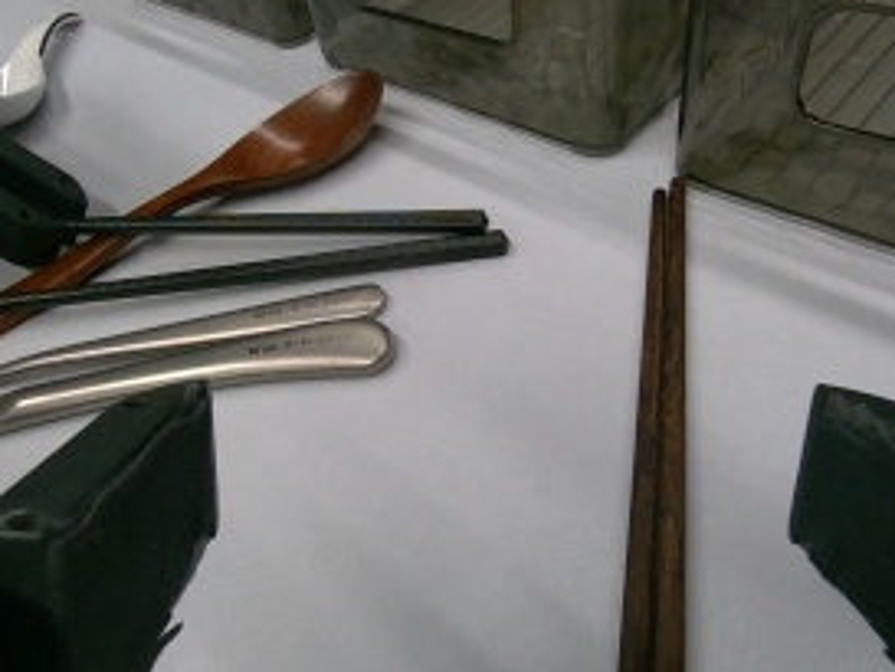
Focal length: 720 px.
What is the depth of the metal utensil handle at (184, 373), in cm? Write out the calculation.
True span: about 11.3 cm
Opposite edges: (3, 401), (392, 342)
Span in pixels = sqrt((392 - 3)^2 + (401 - 342)^2) = 393 px
Distance from the camera = focal length * true span / span in pixels = 720 * 11.3 / 393 = 20.7 cm
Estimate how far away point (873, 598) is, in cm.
8.2
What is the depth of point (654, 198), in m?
0.214
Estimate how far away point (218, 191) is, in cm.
24.6
